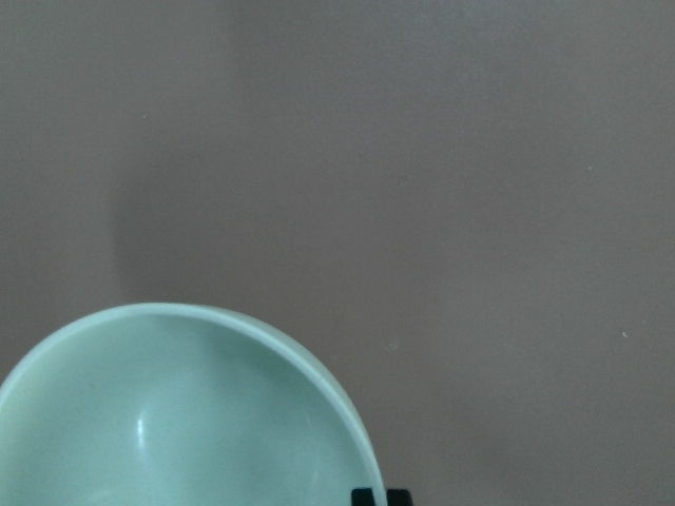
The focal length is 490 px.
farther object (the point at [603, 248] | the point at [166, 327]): the point at [603, 248]
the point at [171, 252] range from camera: 0.30 meters
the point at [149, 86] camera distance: 0.29 meters
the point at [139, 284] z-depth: 0.30 meters
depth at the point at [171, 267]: 0.30 meters
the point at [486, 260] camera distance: 0.27 meters
